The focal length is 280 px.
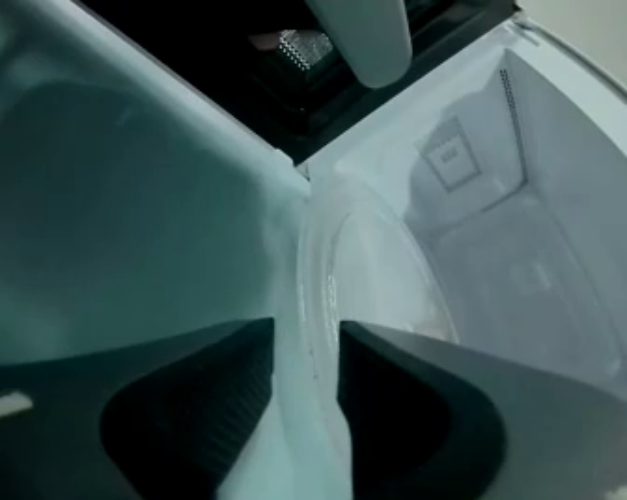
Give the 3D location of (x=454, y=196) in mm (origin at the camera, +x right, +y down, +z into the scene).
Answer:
(204, -70, 380)

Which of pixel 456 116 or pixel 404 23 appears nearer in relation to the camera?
pixel 404 23

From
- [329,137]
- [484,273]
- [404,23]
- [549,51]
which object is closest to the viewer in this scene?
[404,23]

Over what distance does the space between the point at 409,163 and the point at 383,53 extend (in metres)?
0.231

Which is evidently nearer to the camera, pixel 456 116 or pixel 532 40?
pixel 532 40

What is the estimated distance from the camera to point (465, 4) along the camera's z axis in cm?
14.1

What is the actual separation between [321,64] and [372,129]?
0.237 ft

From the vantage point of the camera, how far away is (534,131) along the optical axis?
222 mm

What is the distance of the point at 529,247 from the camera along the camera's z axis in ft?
1.144

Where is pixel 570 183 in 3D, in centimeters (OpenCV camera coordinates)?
(25.4, -5.2, 21.9)

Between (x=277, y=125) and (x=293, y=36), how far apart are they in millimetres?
75

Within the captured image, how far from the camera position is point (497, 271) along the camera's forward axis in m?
0.378

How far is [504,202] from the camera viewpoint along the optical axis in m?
0.372

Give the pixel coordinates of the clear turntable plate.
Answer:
(364,262)

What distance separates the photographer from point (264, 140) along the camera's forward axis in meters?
0.233

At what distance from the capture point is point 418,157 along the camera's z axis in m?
0.305

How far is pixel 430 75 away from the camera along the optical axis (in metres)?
0.192

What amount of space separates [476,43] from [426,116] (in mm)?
75
